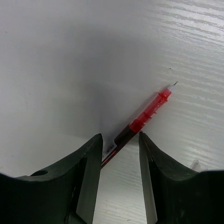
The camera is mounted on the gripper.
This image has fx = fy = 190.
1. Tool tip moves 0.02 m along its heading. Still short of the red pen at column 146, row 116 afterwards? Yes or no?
no
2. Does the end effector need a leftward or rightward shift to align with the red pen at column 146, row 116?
right
